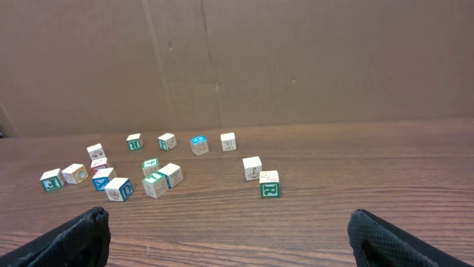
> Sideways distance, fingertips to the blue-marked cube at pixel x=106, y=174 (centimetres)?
Looks like 25 centimetres left.
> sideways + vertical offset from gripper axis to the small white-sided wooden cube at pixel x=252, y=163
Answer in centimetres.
The gripper should go 3 centimetres right and 15 centimetres down.
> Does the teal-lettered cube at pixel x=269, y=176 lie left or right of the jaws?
Right, that's it.
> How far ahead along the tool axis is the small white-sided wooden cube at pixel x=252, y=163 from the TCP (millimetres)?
287 millimetres along the approach axis.
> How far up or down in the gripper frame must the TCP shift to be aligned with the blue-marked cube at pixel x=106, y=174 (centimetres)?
The TCP, moving up or down in gripper coordinates to center on the blue-marked cube at pixel x=106, y=174, needs to go 19 centimetres down.
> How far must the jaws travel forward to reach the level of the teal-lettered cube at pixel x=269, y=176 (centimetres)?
Approximately 24 centimetres.
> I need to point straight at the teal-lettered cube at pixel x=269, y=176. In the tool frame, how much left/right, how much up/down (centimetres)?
The in-plane displacement from the gripper axis to the teal-lettered cube at pixel x=269, y=176 amounts to 5 centimetres right and 15 centimetres down.
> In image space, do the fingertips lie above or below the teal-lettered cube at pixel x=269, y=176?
In the image, the fingertips are below the teal-lettered cube at pixel x=269, y=176.
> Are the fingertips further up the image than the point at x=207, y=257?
Yes.
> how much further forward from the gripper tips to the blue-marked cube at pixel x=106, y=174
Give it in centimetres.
Roughly 31 centimetres ahead of the tips.
